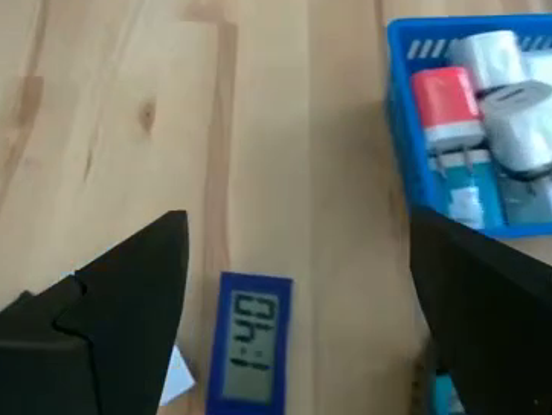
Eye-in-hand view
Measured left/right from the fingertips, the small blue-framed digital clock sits two centimetres to the left.
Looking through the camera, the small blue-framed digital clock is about twenty-two centimetres away.
